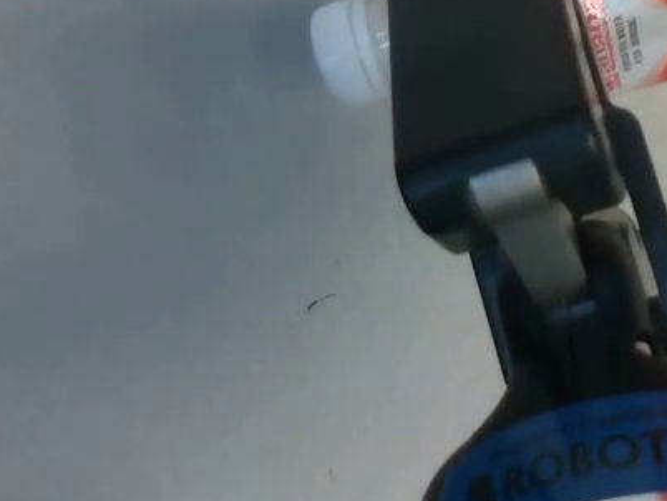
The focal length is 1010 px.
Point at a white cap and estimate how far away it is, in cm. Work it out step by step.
Position in the image: (342, 40)
Edge pixels: (333, 4), (362, 103)
Size in pixels = sqrt((362 - 333)^2 + (103 - 4)^2) = 103 px
Real size: about 3.1 cm
Distance from the camera = focal length * real size / size in pixels = 1010 * 3.1 / 103 = 30.4 cm
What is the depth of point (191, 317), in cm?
43.7
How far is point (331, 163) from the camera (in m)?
0.384
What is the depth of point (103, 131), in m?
0.369
